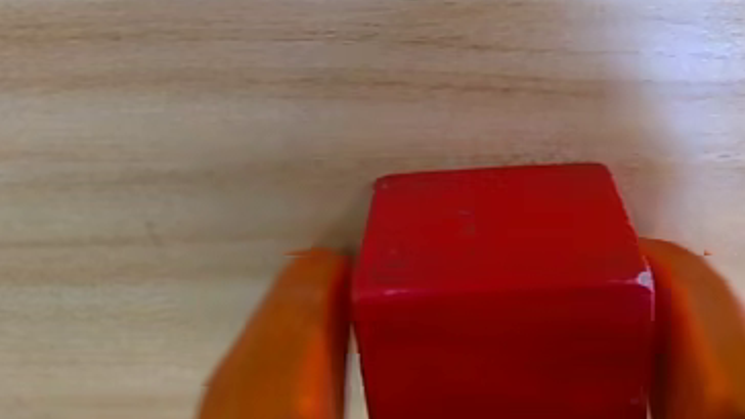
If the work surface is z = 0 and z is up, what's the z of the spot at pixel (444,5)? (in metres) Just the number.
0.000

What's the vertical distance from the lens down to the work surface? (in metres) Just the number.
0.130

